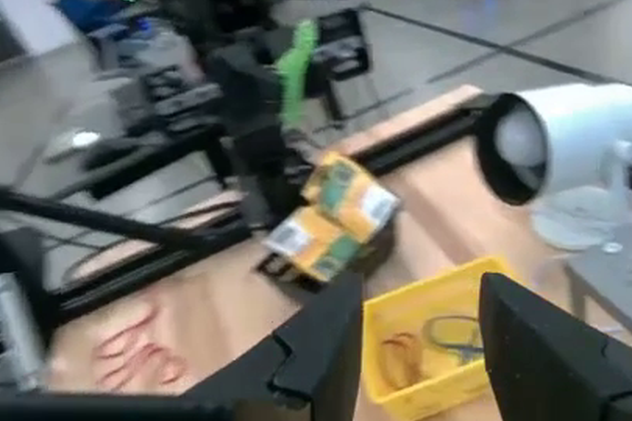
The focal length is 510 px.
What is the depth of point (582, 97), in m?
0.47
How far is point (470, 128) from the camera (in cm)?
80.7
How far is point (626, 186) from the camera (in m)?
0.50
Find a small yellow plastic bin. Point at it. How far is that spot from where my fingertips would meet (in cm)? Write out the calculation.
Where the fingertips would meet: pixel (422, 293), depth ≈ 10.9 cm
Small yellow plastic bin: pixel (440, 297), depth ≈ 49.2 cm
Forward = object depth - fingertip depth = 49.2 - 10.9 = 38.3 cm
Right of the fingertips ≈ 5.5 cm
Down from the fingertips ≈ 6.9 cm
Straight-line distance = sqrt(forward^2 + right^2 + down^2) = sqrt(38.3^2 + 5.5^2 + 6.9^2) = 39.3 cm
